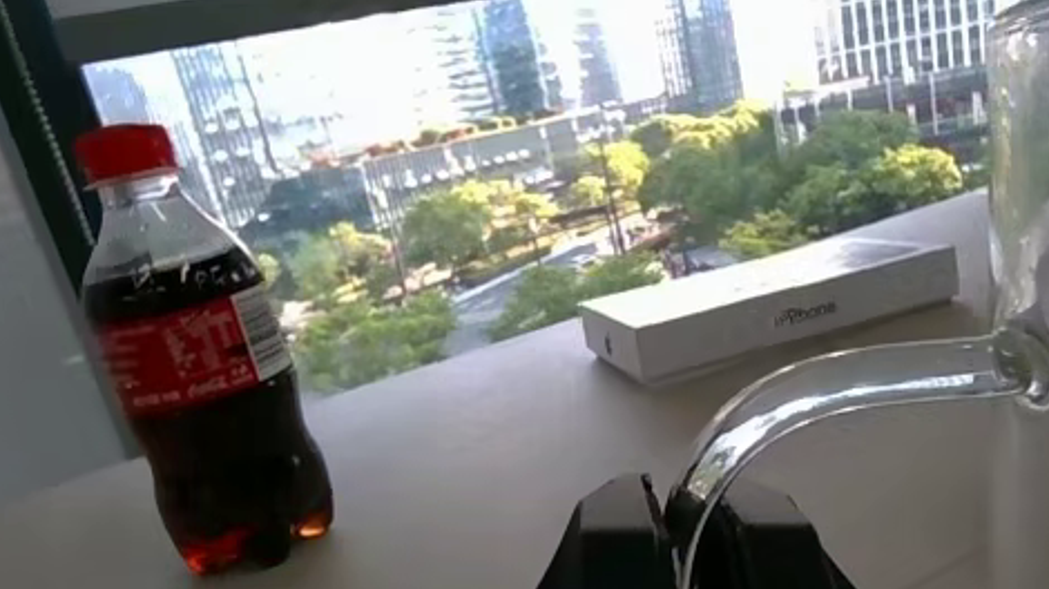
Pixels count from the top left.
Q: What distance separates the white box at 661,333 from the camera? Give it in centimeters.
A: 43.0 centimeters
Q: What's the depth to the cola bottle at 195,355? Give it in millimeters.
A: 295 millimeters
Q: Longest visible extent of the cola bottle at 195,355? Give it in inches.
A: 6.3 inches
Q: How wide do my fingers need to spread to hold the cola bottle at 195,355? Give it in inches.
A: 2.2 inches
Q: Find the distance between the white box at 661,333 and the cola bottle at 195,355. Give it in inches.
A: 8.5 inches
